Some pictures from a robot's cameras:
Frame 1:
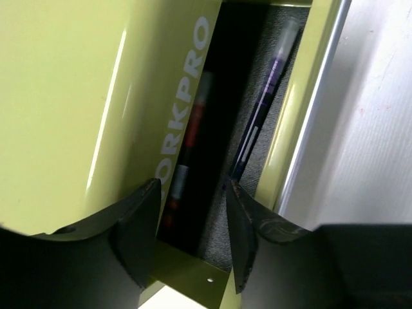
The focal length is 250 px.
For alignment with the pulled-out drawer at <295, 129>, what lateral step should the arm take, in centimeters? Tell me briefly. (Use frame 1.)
5.9 cm to the right or so.
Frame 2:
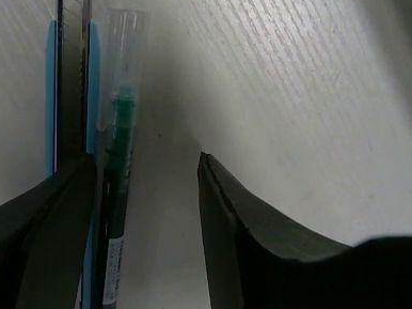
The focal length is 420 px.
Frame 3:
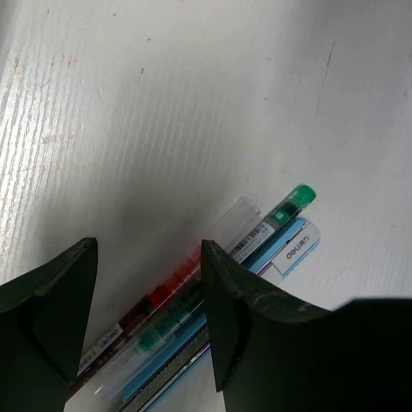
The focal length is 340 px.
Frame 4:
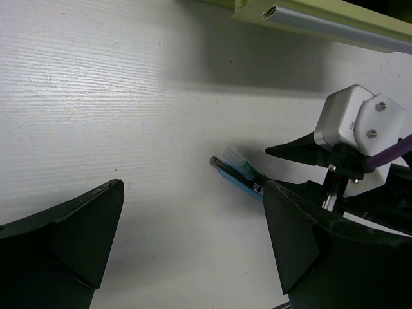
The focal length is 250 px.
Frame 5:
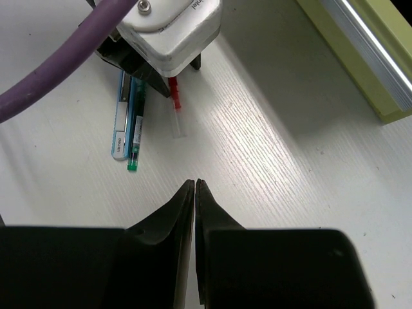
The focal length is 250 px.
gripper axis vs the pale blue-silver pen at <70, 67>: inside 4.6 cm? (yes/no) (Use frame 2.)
Yes.
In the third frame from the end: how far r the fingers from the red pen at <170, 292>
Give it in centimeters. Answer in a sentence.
It measures 2.6 cm.
